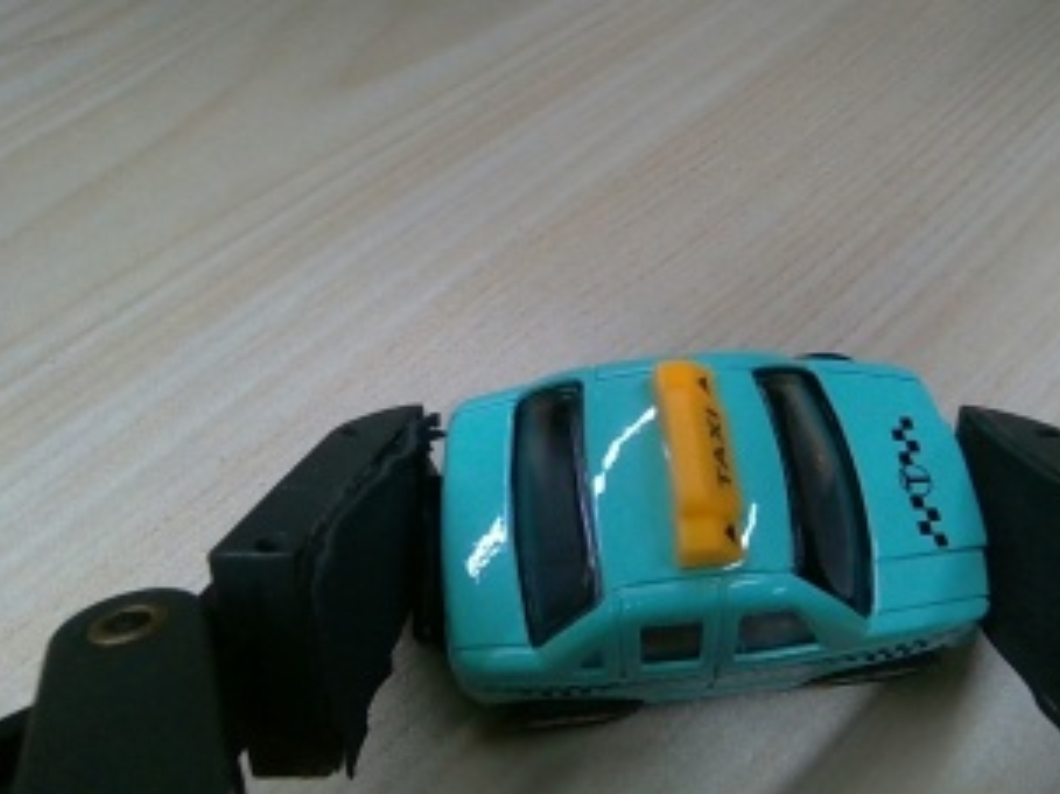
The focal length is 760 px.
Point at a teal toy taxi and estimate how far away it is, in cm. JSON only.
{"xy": [715, 526], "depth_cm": 6.5}
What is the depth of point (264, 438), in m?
0.112
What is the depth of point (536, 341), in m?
0.118
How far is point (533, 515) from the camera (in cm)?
7.3
